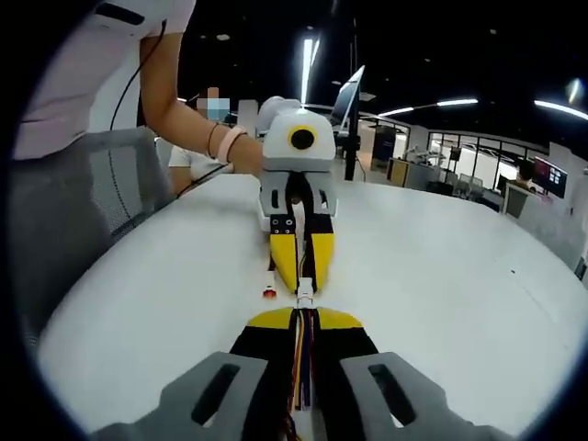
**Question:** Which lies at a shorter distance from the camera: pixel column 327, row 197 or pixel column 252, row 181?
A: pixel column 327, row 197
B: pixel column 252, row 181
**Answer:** A

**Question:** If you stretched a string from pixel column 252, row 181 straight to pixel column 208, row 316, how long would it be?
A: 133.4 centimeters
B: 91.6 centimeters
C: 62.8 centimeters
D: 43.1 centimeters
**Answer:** D

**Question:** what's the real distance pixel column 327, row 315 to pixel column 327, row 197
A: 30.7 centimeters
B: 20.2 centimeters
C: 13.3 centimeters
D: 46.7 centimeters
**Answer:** C

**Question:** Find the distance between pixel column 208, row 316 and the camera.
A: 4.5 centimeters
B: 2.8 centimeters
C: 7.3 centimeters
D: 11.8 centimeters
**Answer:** D

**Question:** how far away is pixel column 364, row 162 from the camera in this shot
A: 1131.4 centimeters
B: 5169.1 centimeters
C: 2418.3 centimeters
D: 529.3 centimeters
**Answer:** D

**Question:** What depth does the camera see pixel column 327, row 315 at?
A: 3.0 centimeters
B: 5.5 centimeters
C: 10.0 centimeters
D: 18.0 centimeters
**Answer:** C

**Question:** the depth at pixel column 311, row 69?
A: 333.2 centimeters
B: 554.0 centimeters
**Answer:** A

